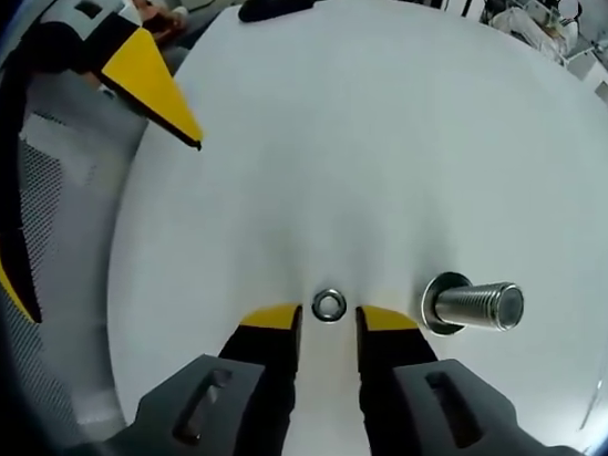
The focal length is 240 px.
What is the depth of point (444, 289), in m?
0.11
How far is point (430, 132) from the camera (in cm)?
16.1
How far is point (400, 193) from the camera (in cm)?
14.4
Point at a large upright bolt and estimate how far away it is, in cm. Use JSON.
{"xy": [477, 306], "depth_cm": 6.9}
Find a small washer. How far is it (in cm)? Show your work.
Pixel: (329, 306)
Edges: (311, 306), (346, 306)
Apparent size = 346 - 311 = 35 px
True size ≈ 1.9 cm
Depth = focal length * true size / apparent size = 240 * 1.9 / 35 = 13.0 cm
